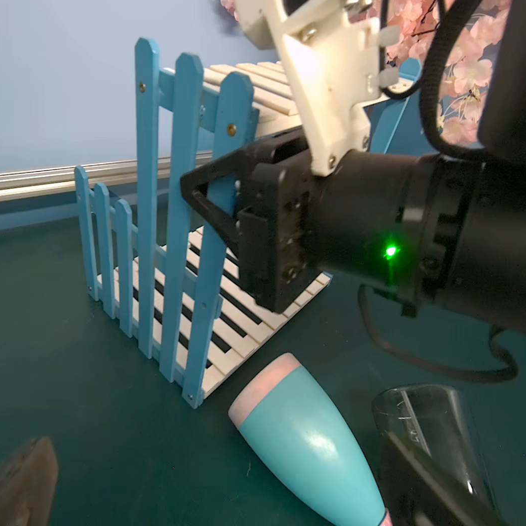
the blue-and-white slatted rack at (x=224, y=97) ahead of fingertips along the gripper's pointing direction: 4.8 in
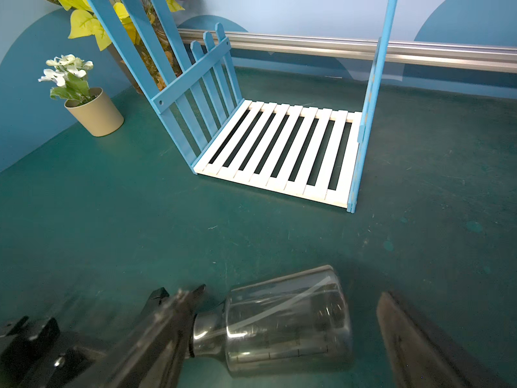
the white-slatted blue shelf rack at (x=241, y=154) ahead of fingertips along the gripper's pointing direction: 13.2 in
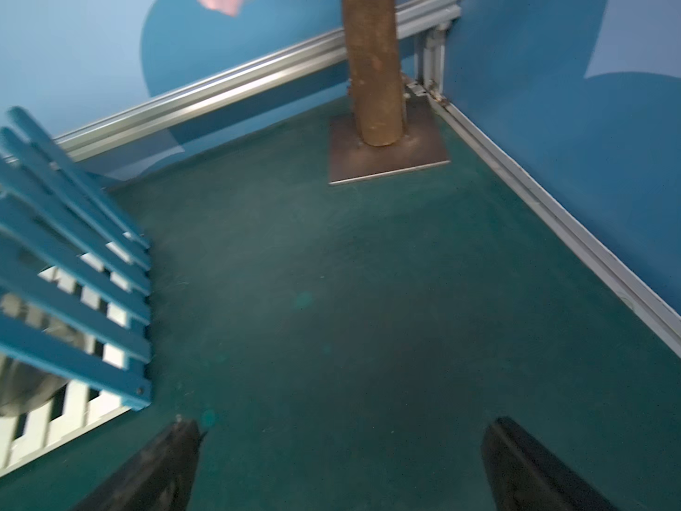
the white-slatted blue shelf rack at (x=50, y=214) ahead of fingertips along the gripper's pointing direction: 6.7 in
